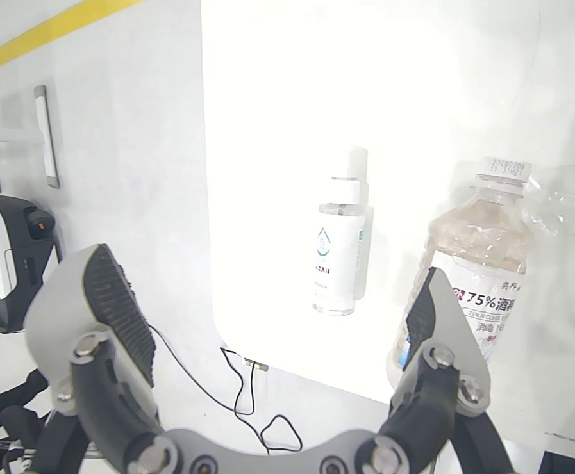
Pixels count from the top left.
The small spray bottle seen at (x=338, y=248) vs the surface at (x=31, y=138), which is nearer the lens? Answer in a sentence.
When the small spray bottle seen at (x=338, y=248) and the surface at (x=31, y=138) are compared by distance to the camera, the closer is the small spray bottle seen at (x=338, y=248).
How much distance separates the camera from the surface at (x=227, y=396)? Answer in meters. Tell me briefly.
The surface at (x=227, y=396) lies at roughly 1.24m from the camera.
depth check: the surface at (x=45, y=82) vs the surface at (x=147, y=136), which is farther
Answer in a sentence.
In terms of distance to the camera, between the surface at (x=45, y=82) and the surface at (x=147, y=136) the larger belongs to the surface at (x=45, y=82).
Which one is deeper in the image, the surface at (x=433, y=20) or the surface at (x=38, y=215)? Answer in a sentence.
In this photo, of the surface at (x=38, y=215) and the surface at (x=433, y=20), the more distant one is the surface at (x=38, y=215).
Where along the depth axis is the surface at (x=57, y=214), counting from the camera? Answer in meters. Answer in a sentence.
In camera coordinates, the surface at (x=57, y=214) has a depth of 1.53m.
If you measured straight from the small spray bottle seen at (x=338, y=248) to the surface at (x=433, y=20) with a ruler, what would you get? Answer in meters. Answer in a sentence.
The distance from the small spray bottle seen at (x=338, y=248) to the surface at (x=433, y=20) is 0.18m.
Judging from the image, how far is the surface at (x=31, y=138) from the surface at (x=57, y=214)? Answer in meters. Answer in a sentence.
The 3D distance between the surface at (x=31, y=138) and the surface at (x=57, y=214) comes to 0.38m.
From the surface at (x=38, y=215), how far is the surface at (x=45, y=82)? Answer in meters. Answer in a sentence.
Between the surface at (x=38, y=215) and the surface at (x=45, y=82), the distance is 0.65m.
